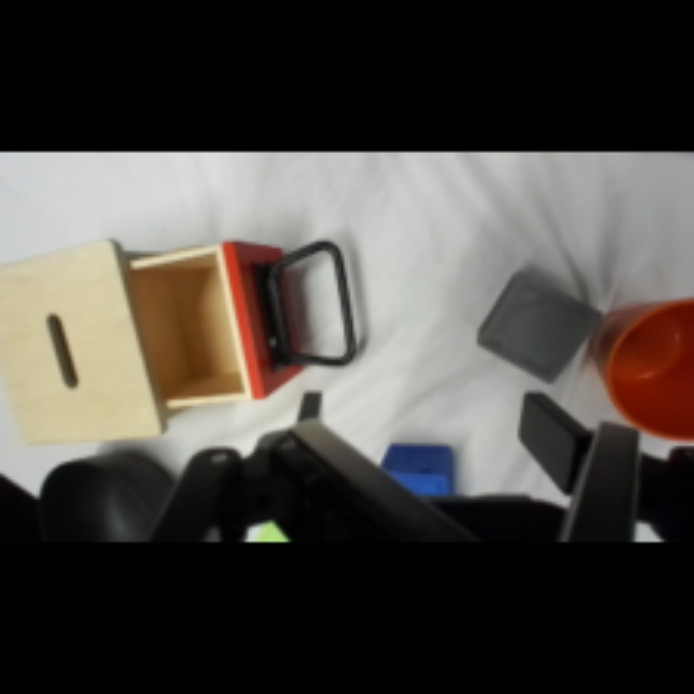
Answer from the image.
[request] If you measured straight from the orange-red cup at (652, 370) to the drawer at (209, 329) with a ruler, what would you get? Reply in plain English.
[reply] ~38.3 centimetres
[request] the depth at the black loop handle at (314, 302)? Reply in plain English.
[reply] About 34.3 centimetres.
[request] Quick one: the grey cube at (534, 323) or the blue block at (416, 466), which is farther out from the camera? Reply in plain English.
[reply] The blue block is farther.
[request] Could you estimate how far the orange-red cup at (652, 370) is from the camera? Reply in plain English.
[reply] 28.2 centimetres from the camera.
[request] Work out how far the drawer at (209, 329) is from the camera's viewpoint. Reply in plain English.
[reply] Depth: 37.7 centimetres.
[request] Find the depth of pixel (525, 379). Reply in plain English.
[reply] Its depth is about 30.2 centimetres.
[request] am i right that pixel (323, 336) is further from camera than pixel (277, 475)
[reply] Yes.
